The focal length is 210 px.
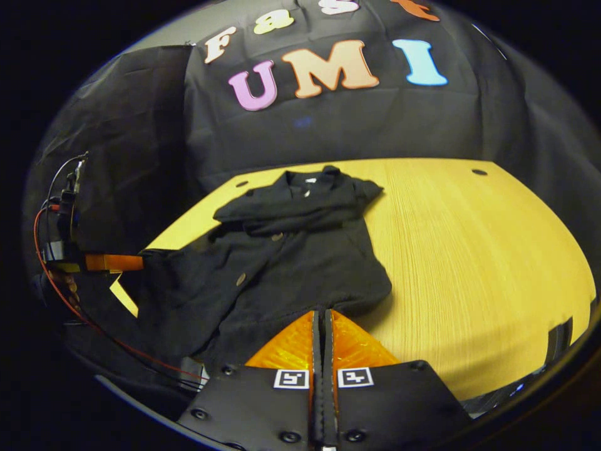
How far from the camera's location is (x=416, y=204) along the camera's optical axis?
0.388m

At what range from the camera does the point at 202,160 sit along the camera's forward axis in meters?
1.157

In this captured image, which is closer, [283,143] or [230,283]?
[230,283]

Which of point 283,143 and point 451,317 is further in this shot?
point 283,143

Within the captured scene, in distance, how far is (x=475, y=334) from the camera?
4.83 inches

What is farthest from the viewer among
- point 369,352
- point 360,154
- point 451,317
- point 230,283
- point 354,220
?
point 360,154

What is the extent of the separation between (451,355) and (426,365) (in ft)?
0.436

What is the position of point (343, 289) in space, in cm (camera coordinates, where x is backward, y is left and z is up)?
(-22.8, -5.0, -8.4)

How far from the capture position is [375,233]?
332 millimetres

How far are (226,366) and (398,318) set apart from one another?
18.5 centimetres

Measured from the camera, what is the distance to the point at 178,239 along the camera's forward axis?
1.614 ft

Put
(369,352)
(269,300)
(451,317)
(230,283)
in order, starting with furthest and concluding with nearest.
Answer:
(230,283)
(269,300)
(451,317)
(369,352)

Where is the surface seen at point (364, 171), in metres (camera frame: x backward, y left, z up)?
(-0.617, -0.201, 0.201)

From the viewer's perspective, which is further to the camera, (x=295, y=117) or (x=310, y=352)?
(x=295, y=117)

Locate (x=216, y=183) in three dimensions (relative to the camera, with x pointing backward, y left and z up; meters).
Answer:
(-1.231, 0.538, 0.314)

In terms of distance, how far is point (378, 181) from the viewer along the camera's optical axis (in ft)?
1.740

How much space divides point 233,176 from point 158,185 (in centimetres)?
47.8

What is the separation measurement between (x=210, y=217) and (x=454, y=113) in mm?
964

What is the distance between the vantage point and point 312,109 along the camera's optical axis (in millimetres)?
773

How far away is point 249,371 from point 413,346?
16.7cm

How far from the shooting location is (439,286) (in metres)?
0.199

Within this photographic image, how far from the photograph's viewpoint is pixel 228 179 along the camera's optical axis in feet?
3.871

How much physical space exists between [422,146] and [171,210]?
55.37 inches
